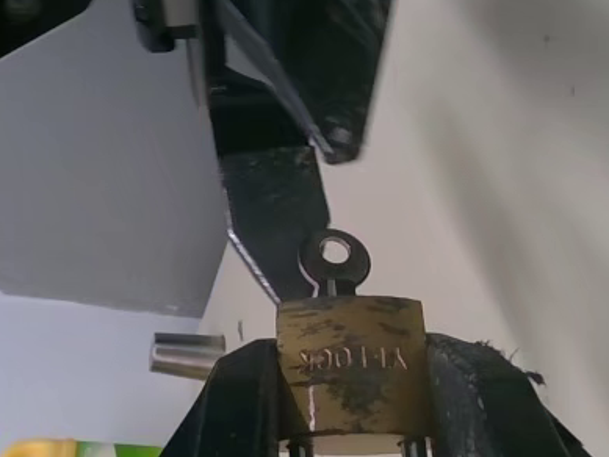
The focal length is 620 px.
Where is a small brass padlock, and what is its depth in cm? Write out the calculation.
Location: (353, 351)
Opposite edges: (286, 406), (431, 401)
Apparent size = √((431 - 286)² + (406 - 401)²) = 145 px
Real size ≈ 2.1 cm
Depth = focal length × real size / apparent size = 620 × 2.1 / 145 = 9.0 cm
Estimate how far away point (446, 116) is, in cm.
27.6
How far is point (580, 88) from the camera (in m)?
0.200
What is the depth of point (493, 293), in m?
0.231
